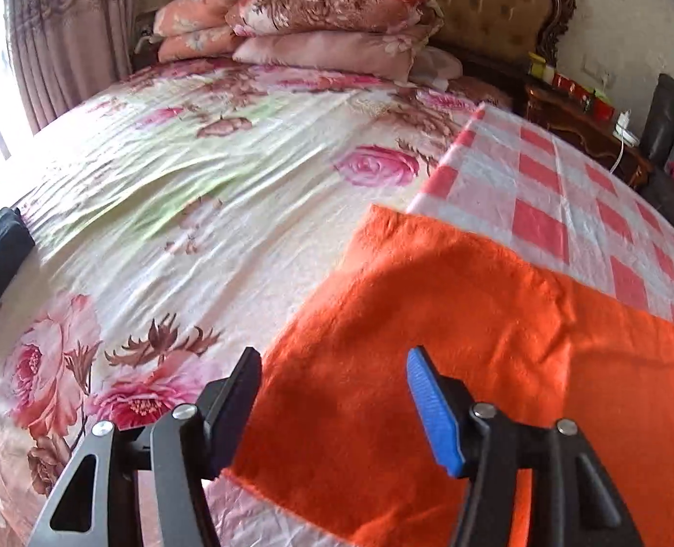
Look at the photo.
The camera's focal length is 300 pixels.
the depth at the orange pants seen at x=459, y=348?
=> 140 millimetres.
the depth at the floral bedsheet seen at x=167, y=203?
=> 383 millimetres.
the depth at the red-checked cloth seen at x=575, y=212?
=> 227 millimetres.
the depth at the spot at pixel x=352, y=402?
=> 122 millimetres.
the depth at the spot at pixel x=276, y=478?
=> 104 millimetres.
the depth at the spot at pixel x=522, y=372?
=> 129 millimetres.
